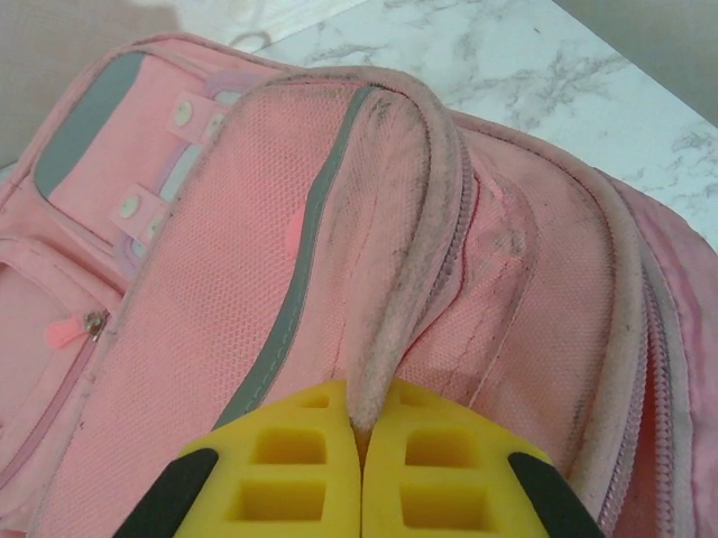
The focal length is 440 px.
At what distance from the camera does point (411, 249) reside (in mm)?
87

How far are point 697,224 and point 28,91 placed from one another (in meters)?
0.59

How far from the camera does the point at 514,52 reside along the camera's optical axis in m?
0.48

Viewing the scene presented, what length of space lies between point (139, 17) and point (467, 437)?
433mm

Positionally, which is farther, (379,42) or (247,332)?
(379,42)

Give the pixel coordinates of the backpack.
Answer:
[539, 280]

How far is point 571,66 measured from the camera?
0.47 metres

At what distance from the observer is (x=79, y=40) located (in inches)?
13.96

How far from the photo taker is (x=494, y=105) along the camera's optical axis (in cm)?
44.6

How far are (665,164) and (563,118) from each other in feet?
0.35

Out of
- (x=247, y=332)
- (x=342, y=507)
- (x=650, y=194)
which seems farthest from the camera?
(x=650, y=194)

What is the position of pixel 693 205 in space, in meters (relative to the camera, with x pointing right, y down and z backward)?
(0.312, -0.057, -0.403)

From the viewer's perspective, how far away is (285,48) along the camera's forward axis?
18.58 inches

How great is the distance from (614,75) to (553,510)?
54.2cm

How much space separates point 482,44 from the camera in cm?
48.2

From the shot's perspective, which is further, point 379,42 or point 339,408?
point 379,42

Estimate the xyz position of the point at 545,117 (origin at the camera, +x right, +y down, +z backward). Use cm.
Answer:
(19.1, -15.2, -44.3)

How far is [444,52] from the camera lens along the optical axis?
1.562 ft
